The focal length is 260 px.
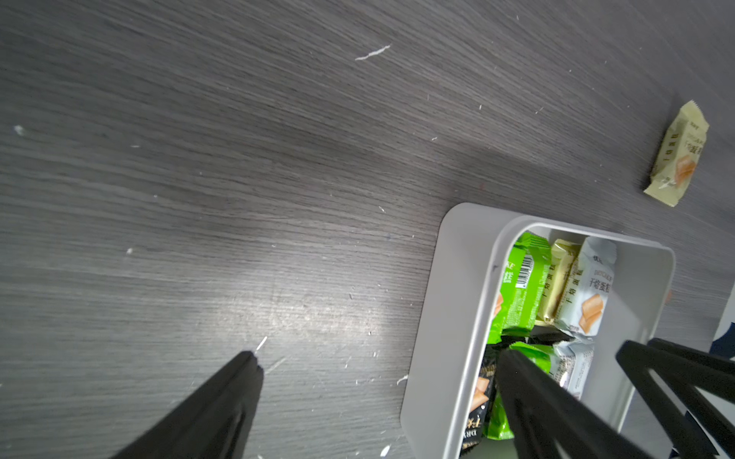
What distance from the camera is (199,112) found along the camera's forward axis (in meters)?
0.124

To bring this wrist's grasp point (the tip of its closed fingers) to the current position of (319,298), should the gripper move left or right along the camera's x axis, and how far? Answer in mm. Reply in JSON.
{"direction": "left", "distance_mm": 32}

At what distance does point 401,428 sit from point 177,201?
0.220 meters

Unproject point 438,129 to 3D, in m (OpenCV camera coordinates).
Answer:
(0.046, -0.059, 0.172)

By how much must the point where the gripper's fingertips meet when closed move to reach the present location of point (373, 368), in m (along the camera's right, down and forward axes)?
(0.002, 0.048, 0.091)

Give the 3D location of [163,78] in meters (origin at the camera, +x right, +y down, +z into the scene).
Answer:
(-0.094, -0.062, 0.117)

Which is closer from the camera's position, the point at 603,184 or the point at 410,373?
the point at 410,373

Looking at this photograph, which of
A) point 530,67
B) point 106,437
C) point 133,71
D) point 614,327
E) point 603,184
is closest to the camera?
point 133,71

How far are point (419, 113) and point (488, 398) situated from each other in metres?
0.194

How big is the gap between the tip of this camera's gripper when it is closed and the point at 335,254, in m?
0.076

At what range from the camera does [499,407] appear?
20.1cm

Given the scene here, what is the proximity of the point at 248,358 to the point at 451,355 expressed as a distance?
11.9 cm

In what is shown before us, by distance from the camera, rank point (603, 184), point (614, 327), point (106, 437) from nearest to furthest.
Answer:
point (106, 437) < point (614, 327) < point (603, 184)

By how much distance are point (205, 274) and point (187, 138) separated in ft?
0.214

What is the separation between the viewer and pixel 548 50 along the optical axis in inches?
7.63

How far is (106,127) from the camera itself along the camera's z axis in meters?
0.113

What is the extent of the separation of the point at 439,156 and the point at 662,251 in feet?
0.635

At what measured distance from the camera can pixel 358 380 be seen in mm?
184

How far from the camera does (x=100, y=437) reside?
0.433ft

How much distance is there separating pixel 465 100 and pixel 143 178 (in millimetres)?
190

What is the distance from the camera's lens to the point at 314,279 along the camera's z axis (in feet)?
0.521

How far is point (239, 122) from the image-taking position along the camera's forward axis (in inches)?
5.12

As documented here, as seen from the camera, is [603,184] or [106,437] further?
[603,184]

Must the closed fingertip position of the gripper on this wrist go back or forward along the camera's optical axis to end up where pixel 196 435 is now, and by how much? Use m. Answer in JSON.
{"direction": "back", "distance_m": 0.023}

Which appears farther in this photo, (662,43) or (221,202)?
(662,43)

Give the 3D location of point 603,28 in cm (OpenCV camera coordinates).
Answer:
(19.2, -15.1, 21.1)

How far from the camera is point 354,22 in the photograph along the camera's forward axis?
0.141m
